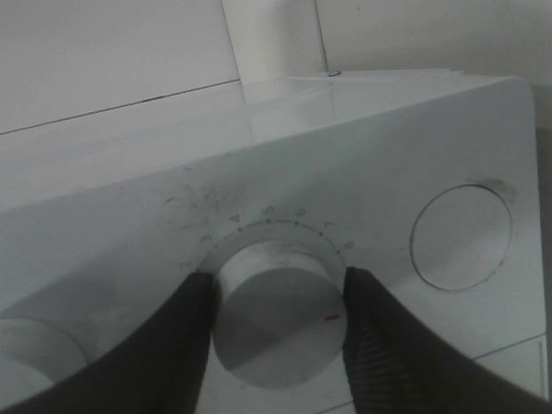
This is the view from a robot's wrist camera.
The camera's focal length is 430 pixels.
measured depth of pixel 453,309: 5.7 in
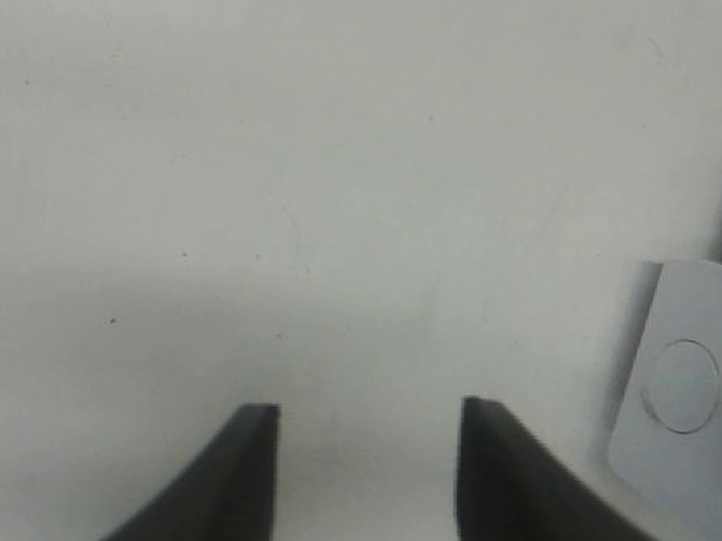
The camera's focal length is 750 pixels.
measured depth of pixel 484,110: 11.5 in
